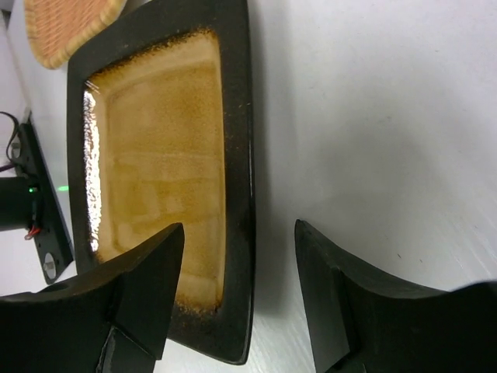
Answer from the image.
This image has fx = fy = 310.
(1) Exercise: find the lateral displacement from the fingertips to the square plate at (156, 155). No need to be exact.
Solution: Roughly 6cm to the left.
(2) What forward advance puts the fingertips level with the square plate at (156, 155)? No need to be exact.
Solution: 7cm along the approach axis.
